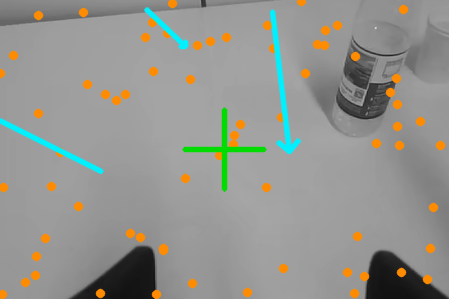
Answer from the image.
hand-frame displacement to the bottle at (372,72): 11.3 cm right / 1.6 cm up / 31.5 cm forward.
